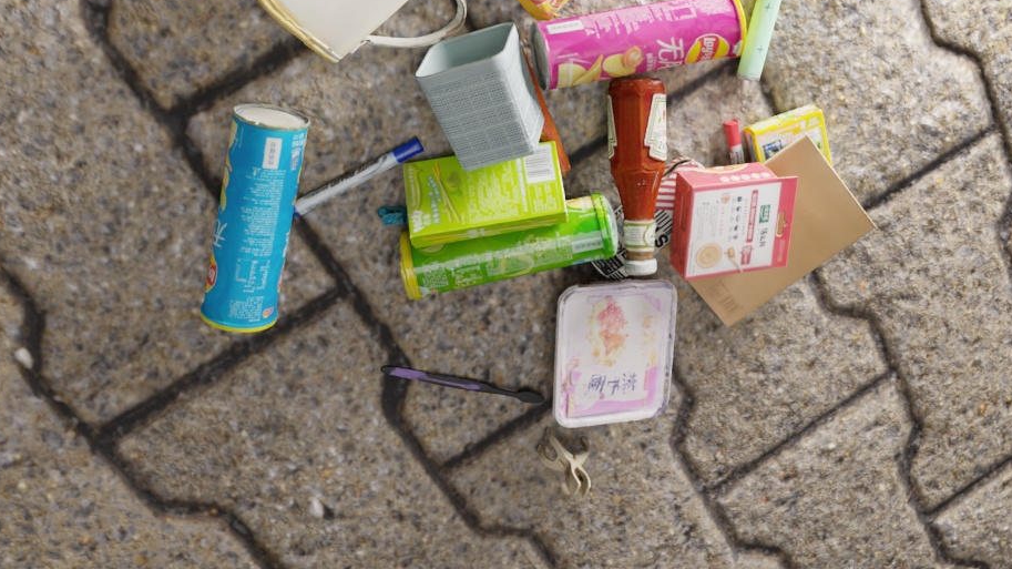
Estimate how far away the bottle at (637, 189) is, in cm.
106.4
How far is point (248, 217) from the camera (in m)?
0.939
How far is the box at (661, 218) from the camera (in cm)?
111.4
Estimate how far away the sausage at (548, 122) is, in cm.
105.0
